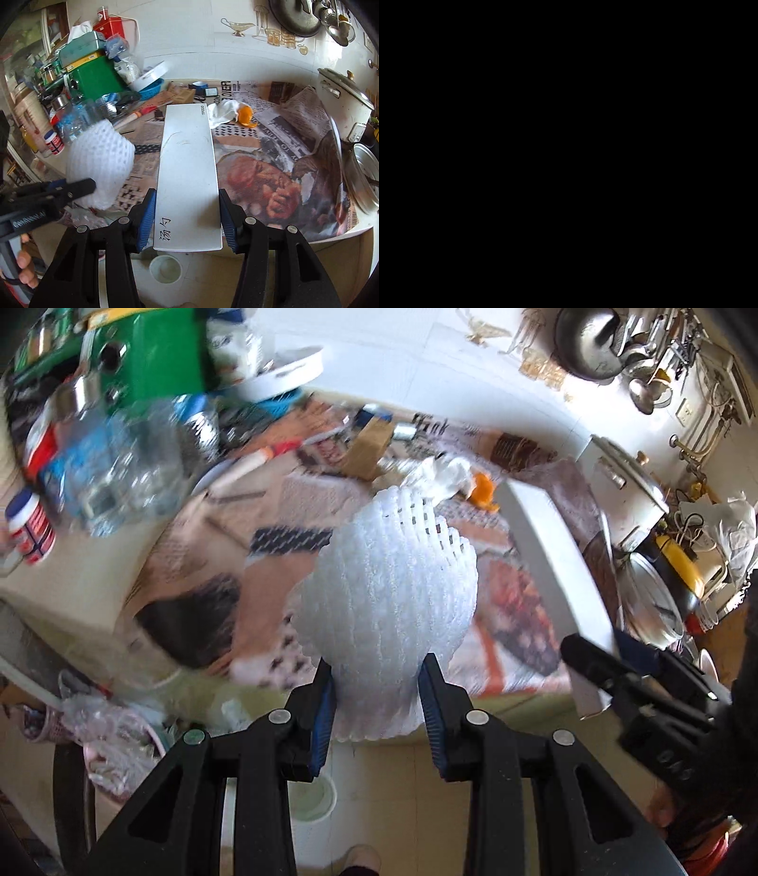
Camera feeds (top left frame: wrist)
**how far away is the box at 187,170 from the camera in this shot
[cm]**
12.4 centimetres

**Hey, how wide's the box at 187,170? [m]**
0.051 metres

